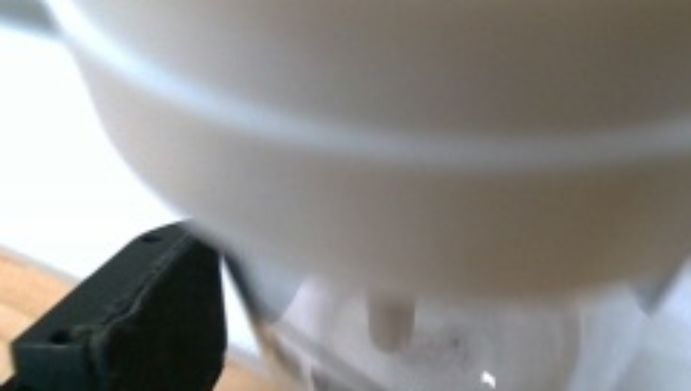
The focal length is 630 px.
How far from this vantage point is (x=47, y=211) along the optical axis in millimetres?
182

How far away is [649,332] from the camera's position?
13.3cm

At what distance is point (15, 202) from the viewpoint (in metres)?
0.18

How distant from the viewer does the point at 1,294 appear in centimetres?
18.4

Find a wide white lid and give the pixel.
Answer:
(453, 104)

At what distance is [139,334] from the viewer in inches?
2.93

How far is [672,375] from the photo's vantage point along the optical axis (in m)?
0.13

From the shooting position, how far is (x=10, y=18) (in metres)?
0.25

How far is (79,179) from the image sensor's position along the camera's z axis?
189mm
